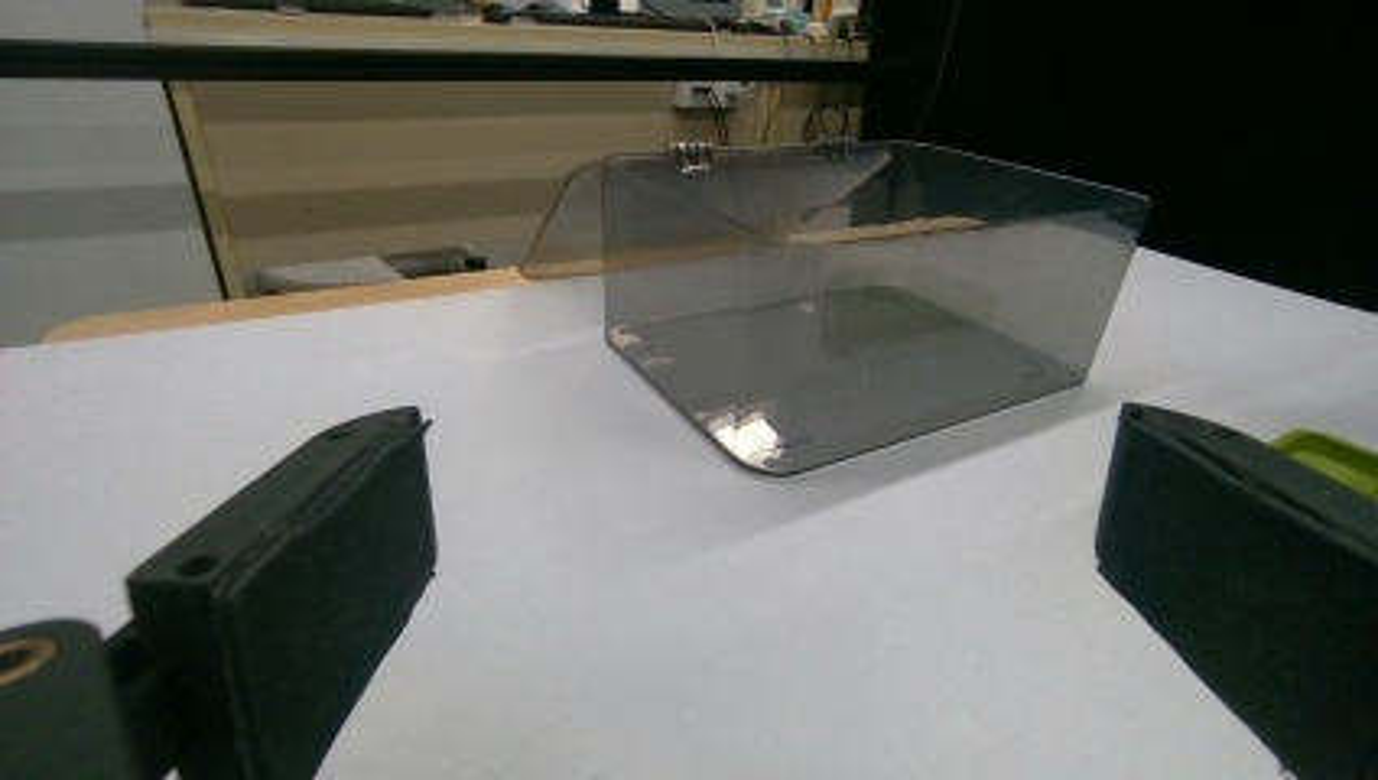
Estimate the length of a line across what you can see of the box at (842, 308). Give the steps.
Real size ≈ 25.4 cm
Opposite edges: (606, 308), (1109, 308)
Apparent size = 1109 − 606 = 503 px
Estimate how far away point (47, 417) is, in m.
0.30
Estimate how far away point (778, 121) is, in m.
1.71
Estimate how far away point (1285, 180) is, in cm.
98.9
